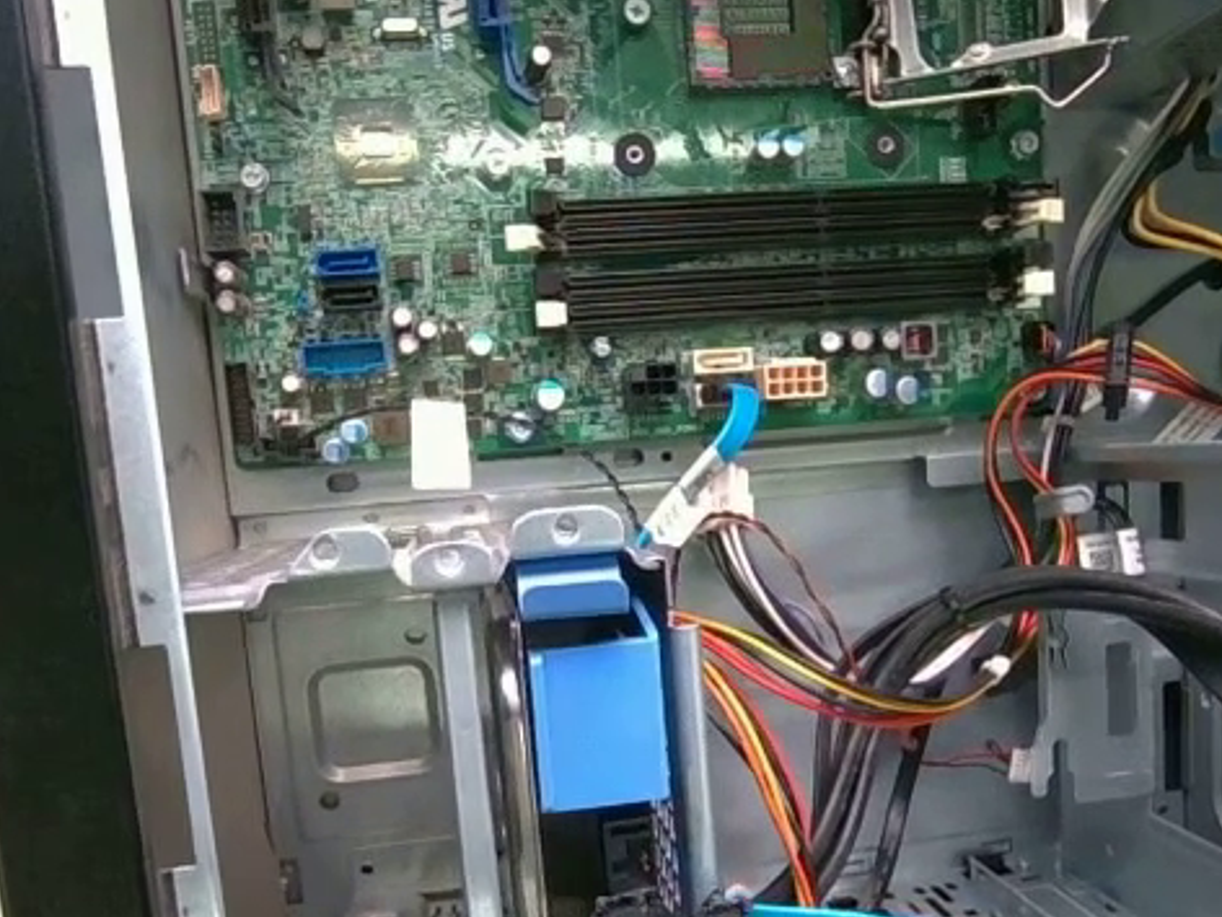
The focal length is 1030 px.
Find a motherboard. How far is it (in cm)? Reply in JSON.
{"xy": [573, 190], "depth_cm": 29.5}
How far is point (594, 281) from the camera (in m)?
0.292
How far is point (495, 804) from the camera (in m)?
0.170
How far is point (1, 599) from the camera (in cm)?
13.4
